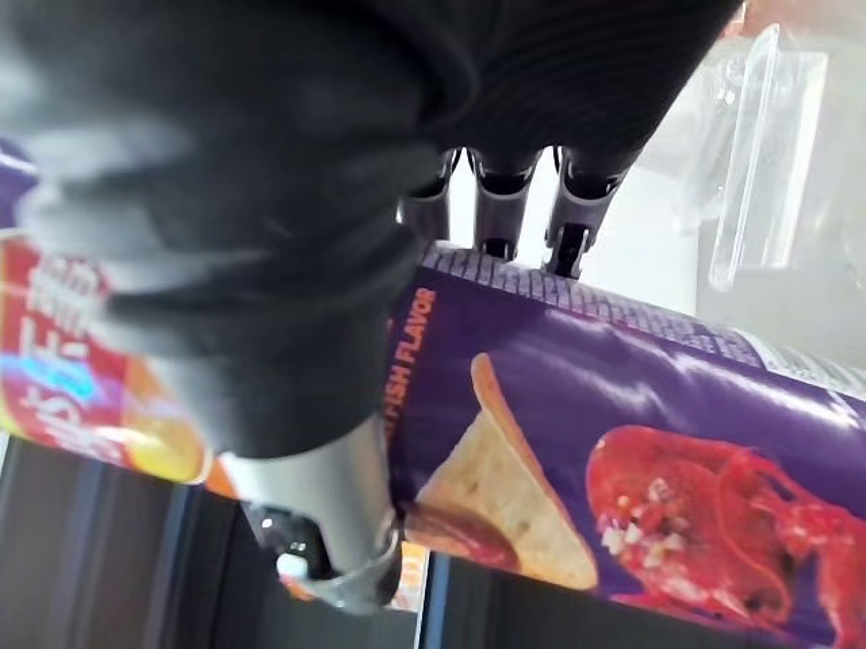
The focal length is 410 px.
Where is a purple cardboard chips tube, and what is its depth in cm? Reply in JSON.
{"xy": [636, 453], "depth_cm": 9.0}
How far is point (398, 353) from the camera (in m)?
0.090
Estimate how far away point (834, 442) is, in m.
0.093
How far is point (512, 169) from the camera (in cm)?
11.3
